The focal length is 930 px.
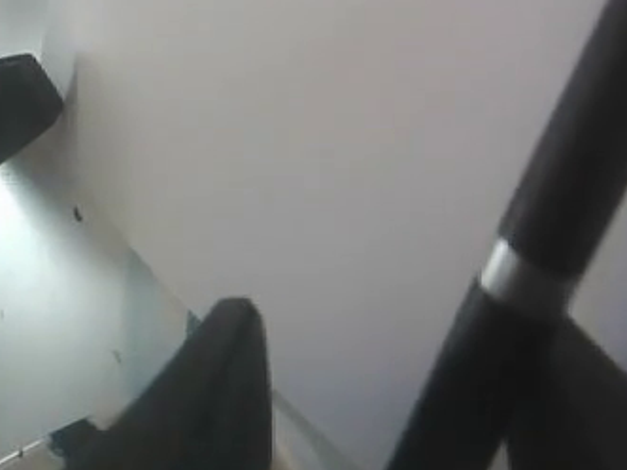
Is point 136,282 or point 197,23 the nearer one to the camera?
point 197,23

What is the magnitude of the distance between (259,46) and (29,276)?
0.14 m

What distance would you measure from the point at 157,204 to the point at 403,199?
94 millimetres

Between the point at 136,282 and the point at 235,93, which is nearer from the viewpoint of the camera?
the point at 235,93

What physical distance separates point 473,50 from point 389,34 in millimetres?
22

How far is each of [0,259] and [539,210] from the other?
28.0 centimetres

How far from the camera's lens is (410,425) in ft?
0.35

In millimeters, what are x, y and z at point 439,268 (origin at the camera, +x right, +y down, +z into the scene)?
(22, 6, 161)

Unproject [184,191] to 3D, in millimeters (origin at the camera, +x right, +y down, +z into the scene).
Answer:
(-32, -11, 233)

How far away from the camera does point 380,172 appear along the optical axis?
17.4 centimetres

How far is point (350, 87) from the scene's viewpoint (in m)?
0.18

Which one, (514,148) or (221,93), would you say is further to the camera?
(221,93)

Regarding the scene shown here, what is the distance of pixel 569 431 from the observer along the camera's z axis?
8.7 cm

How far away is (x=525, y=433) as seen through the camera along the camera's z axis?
10.5cm

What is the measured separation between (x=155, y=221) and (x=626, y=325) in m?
0.14

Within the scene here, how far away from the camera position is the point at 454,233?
158 mm

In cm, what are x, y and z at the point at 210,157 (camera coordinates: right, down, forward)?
(-2.5, -1.9, 22.3)

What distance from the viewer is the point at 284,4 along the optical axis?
20.0 centimetres

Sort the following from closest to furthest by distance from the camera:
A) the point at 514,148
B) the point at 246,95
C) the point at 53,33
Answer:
the point at 514,148, the point at 246,95, the point at 53,33

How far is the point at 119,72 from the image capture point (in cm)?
26.5

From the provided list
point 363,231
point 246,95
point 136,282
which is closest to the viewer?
point 363,231

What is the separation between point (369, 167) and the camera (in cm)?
17.6
